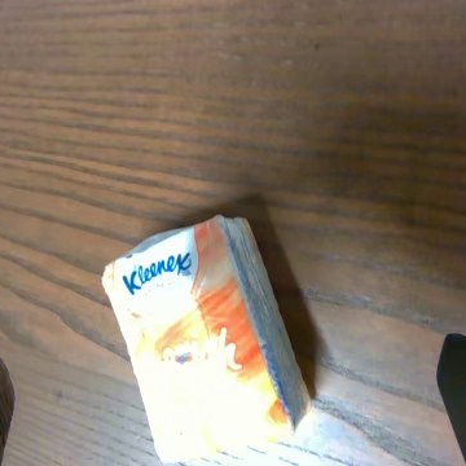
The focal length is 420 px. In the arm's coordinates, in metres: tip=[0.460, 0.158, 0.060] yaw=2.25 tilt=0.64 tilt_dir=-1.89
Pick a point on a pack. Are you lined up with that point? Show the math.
Pack: at (210, 338)
Where the gripper would land if it went straight down: (258, 354)
Gap right in the picture ~ -0.015 m
Gap up in the picture ~ 0.005 m
Picture right, in the arm's axes = (cos(yaw), sin(yaw)) = (cos(2.25), sin(2.25)) = (-0.628, 0.778)
Picture up, in the arm's axes = (-sin(yaw), cos(yaw)) = (-0.778, -0.628)
Move = gap right * picture right + gap up * picture up = -0.015 * (-0.628, 0.778) + 0.005 * (-0.778, -0.628) = (0.006, -0.015) m
Goal = tip + move = (0.460, 0.158) + (0.006, -0.015) = (0.466, 0.143) m
Length of the move = sqrt(0.006**2 + (-0.015)**2) = 0.016 m
Lined up (within 0.02 m)? 0.016 < 0.02, so yes
